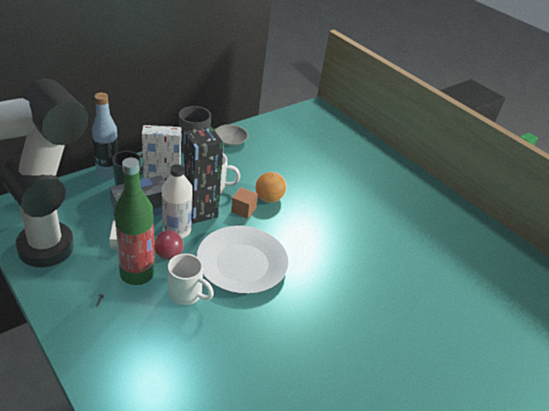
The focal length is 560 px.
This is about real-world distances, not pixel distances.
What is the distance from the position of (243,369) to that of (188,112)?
77.8 cm

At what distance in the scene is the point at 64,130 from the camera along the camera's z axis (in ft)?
3.411

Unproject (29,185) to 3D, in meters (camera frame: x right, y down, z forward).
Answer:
(-0.471, -0.039, 1.059)

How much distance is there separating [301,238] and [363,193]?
0.263 m

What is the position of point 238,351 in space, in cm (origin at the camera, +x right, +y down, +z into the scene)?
(-7.0, 28.8, 110.3)

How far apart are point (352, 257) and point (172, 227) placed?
0.428 meters

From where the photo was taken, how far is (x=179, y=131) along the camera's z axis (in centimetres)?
134.7

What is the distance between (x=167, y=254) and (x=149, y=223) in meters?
0.136

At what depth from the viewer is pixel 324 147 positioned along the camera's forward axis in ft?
5.506

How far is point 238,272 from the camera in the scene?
1.254m

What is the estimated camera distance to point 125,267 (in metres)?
1.163

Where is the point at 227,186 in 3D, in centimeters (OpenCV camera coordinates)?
(-12.5, -5.1, 148.6)

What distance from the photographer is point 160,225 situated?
1.343 meters

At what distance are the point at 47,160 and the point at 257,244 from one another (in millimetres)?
508

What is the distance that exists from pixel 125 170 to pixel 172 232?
0.254m

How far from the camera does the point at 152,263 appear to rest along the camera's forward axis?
46.84 inches

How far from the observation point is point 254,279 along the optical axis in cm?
124.6

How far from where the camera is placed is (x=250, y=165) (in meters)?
1.566
